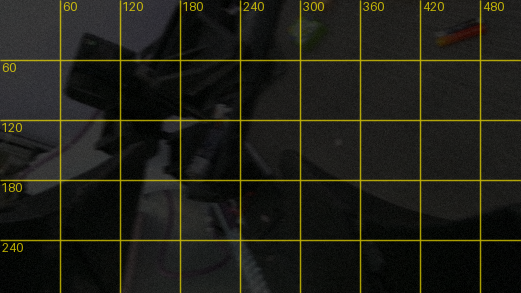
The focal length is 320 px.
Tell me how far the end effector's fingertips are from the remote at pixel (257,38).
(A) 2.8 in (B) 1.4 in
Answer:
(A)
